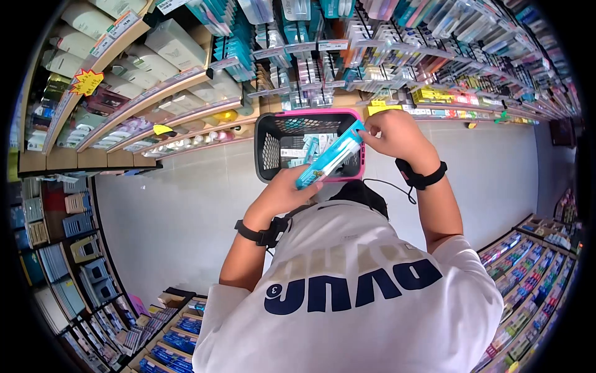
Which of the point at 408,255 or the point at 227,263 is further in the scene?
the point at 227,263

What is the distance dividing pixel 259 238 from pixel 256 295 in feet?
0.455

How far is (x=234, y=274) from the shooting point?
13.59 inches

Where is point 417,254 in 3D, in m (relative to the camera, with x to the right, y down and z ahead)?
(0.182, 0.114, 0.237)

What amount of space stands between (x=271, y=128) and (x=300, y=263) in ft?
3.216

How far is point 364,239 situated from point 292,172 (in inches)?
7.18

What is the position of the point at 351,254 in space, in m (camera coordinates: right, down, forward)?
(0.078, 0.113, 0.265)

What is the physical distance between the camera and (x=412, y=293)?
0.170m

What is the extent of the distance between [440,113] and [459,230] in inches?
52.04

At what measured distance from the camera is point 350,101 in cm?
116.3

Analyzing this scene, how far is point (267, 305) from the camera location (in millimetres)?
205

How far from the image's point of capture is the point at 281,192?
1.176 feet

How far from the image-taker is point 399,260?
0.233m

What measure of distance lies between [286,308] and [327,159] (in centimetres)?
28.1

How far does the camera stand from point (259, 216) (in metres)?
0.356

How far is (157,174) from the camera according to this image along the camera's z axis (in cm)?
162.7

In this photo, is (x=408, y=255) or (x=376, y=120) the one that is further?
(x=376, y=120)

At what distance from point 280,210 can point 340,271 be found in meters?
0.172

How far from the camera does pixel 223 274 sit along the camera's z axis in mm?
357

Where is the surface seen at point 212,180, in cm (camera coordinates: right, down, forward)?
(-80.0, 0.9, 163.0)
